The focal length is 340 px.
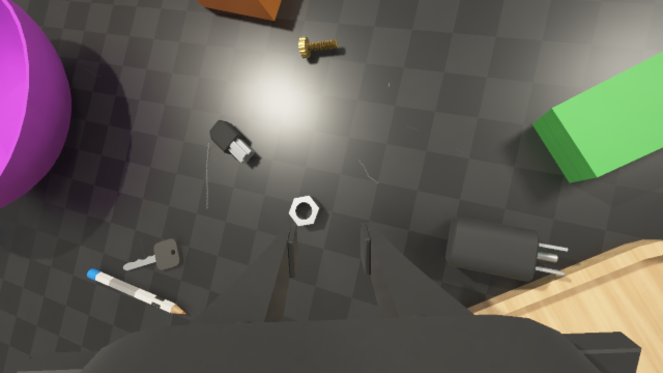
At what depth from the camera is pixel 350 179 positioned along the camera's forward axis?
239 mm

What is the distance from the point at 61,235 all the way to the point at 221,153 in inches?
6.83

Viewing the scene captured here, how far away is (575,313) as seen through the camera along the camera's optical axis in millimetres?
196

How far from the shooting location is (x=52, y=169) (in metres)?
0.314

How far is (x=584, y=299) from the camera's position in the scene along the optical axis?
0.195 metres

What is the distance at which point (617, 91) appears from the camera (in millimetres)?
171

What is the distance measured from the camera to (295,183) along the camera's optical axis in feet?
0.820

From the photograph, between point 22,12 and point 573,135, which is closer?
point 573,135

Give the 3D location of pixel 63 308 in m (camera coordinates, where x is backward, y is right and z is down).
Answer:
(-0.299, -0.234, 0.106)

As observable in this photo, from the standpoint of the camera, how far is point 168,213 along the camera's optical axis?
27.7 centimetres

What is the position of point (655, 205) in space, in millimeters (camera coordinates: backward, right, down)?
(-192, 182, 11)

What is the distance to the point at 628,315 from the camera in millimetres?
189

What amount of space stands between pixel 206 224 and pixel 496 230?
20.4 centimetres

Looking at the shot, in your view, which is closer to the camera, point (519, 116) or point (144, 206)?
point (519, 116)

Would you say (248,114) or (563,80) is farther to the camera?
(248,114)

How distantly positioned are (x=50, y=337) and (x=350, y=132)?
1.041 ft

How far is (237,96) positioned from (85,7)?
0.621 ft
